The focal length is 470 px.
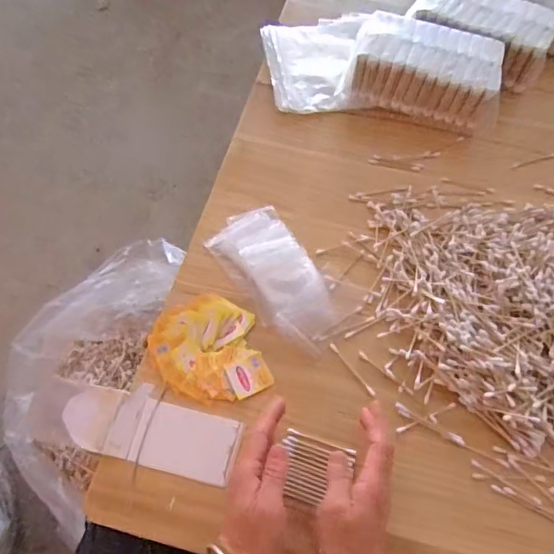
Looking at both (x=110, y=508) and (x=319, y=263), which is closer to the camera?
(x=110, y=508)

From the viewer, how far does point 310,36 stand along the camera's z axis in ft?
2.410

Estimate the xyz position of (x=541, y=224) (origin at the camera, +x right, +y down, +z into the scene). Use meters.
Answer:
(0.321, -0.063, 0.570)

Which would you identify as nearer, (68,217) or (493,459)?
(493,459)

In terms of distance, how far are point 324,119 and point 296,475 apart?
1.547ft

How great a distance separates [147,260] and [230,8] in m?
1.166

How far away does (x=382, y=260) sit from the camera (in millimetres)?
553

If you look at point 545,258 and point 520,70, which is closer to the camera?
point 545,258

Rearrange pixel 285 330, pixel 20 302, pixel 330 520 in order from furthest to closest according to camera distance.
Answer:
1. pixel 20 302
2. pixel 285 330
3. pixel 330 520

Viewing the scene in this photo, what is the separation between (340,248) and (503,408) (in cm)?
24.2

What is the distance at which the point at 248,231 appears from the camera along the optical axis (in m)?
0.565

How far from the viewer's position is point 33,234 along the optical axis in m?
1.246

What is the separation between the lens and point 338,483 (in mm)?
393

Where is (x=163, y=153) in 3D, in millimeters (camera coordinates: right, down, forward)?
(-319, -348, 1322)

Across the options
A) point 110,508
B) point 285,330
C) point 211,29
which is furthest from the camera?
point 211,29

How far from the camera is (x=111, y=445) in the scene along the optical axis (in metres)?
0.458

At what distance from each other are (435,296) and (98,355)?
64.7 cm

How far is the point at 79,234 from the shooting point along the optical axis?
4.251ft

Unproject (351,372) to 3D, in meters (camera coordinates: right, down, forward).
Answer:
(0.079, 0.101, 0.493)

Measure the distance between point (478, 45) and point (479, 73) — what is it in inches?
2.35

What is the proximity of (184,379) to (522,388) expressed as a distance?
1.106ft

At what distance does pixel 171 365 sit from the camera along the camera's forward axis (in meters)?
0.493

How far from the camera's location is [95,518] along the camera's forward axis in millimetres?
427
